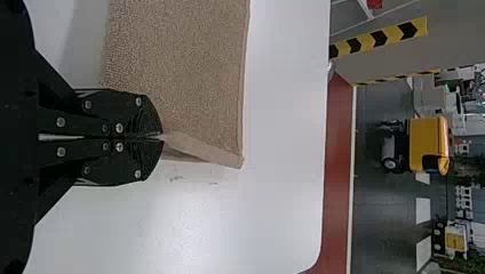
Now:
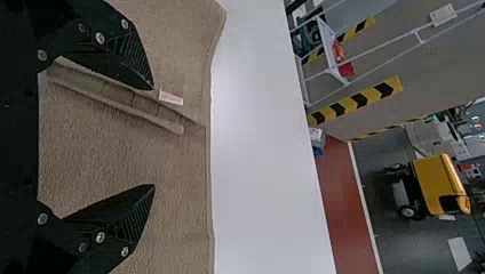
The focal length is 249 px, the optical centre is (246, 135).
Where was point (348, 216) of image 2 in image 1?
[335, 153]
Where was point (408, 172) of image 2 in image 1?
[402, 129]
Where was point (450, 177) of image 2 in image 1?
[439, 138]
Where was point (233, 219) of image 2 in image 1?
[254, 32]
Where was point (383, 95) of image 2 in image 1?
[405, 36]
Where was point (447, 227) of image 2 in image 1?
[420, 187]
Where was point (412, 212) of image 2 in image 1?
[393, 165]
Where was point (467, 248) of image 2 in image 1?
[430, 208]
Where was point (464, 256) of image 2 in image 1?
[425, 213]
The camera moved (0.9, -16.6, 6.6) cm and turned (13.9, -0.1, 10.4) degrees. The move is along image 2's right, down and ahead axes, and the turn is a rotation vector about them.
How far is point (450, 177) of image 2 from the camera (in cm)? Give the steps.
Match in image 1: (439, 138)
Lens distortion: small
Without the rotation = (439, 138) rotated by (-13.9, 0.1, -10.4) degrees = (446, 163)
Shift in y = 163 − 177 = -14 px
Pixels from centre = 163 − 135 = 28 px
Depth = (focal length × move down − pixels from centre × move ahead) / shift = (249 × (-16.6) − 28 × 6.6) / (-14) = (-4133.4 − 184.8) / (-14) = -4318.2 / (-14) = 308.4 cm
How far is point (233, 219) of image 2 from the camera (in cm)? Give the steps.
Match in image 1: (254, 32)
Lens distortion: small
Without the rotation = (254, 32) rotated by (-13.9, 0.1, -10.4) degrees = (242, 97)
Shift in y = 97 − 219 = -122 px
Pixels from centre = 97 − 135 = -38 px
Depth = (focal length × move down − pixels from centre × move ahead) / shift = (249 × (-16.6) − (-38) × 6.6) / (-122) = (-4133.4 − (-250.8)) / (-122) = -3882.6 / (-122) = 31.8 cm
